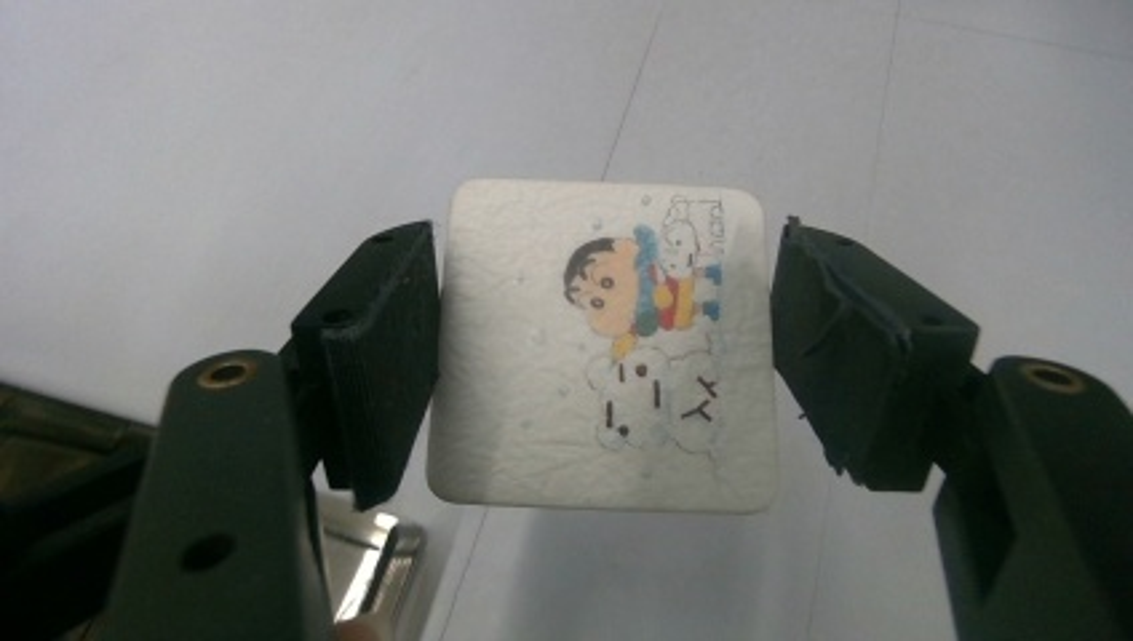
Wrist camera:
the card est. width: 51 millimetres
